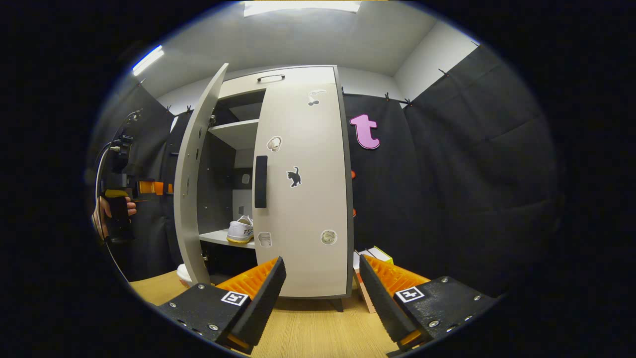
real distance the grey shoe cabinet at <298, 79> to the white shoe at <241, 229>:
25.3 inches
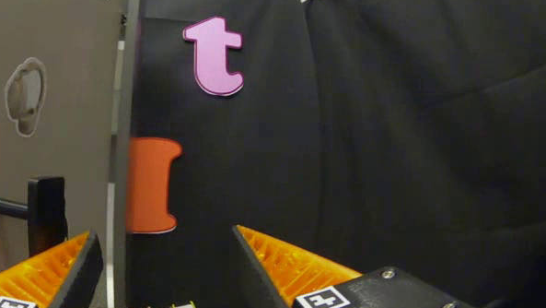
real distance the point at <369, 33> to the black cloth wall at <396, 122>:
11.8 inches
